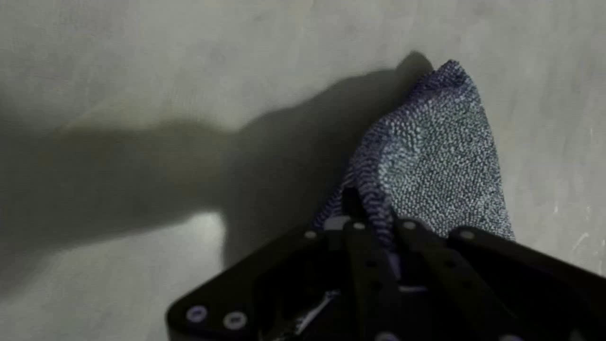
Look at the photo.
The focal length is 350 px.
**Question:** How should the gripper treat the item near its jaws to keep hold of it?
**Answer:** Pinch a thick fold of the cloth firmly and lift it slowly, since it is soft and can slip or droop.

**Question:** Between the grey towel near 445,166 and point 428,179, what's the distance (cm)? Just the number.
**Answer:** 1.7

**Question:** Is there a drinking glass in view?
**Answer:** No, there is no drinking glass in view.

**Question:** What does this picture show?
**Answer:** A black gripper is at a bunched-up, speckled blue-grey cloth on a plain grey surface, with a dark shadow to the left.

